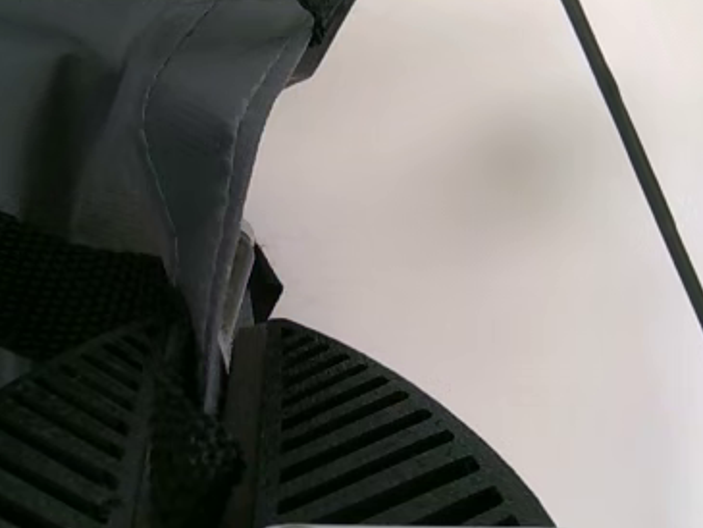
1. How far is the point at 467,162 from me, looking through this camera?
17.4 inches
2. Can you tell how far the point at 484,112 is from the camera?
18.2 inches
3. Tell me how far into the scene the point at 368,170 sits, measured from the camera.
15.9 inches
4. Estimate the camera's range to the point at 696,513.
18.2 inches
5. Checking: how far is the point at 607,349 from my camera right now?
18.1 inches
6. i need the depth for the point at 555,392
16.9 inches
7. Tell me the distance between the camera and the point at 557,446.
16.5 inches
